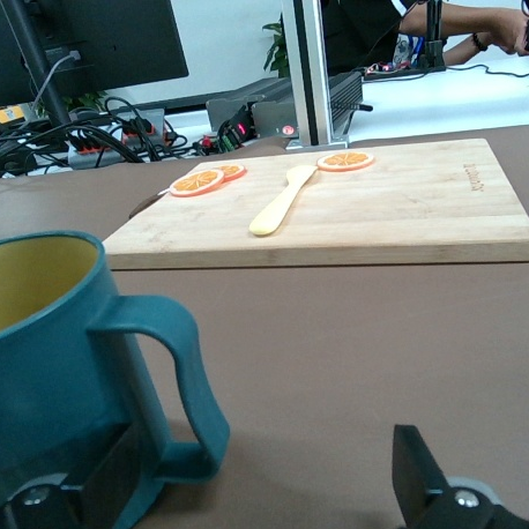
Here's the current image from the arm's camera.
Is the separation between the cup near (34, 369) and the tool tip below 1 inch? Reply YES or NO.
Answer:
NO
